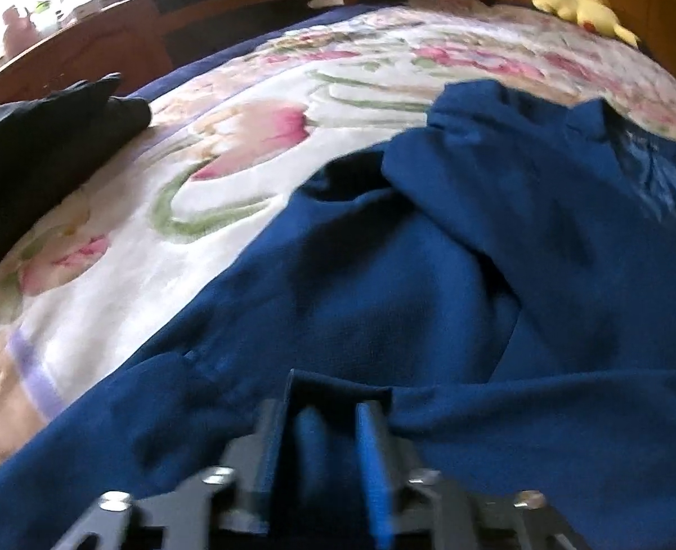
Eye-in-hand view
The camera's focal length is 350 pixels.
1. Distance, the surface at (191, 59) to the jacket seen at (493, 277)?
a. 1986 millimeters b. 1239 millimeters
b. 1239 millimeters
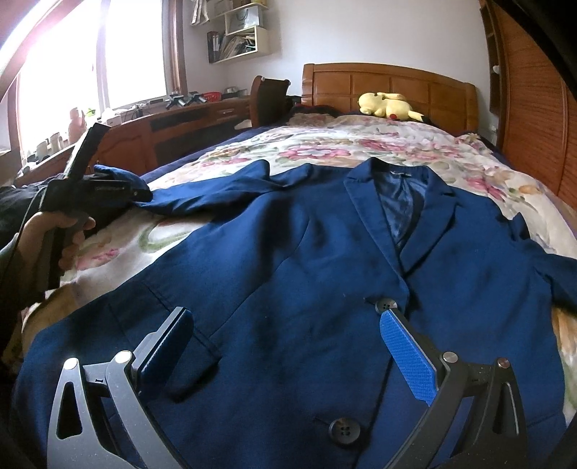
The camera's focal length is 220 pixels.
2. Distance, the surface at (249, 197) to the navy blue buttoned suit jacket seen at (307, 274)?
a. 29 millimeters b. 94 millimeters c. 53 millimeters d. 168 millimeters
d. 168 millimeters
